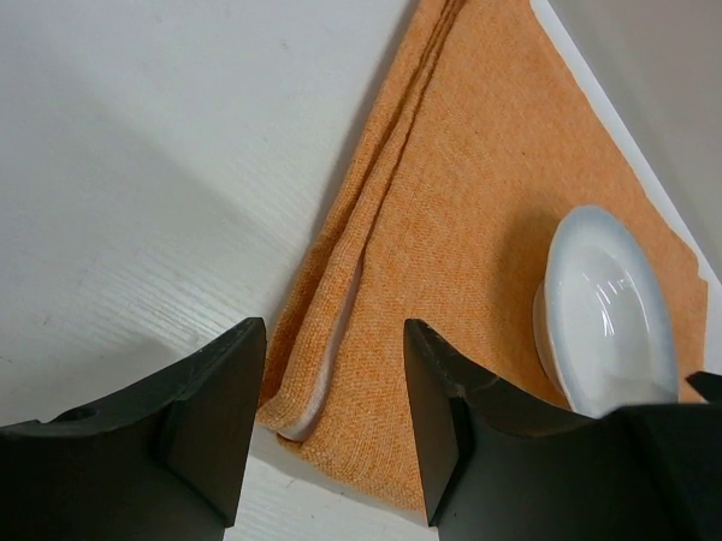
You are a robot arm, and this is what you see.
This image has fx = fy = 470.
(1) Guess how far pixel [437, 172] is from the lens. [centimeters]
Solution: 27.5 cm
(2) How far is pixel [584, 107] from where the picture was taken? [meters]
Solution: 0.427 m
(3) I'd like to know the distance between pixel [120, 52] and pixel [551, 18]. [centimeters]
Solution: 41.9 cm
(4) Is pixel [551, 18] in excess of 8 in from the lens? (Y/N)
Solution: Y
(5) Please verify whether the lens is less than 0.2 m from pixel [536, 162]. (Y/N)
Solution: N
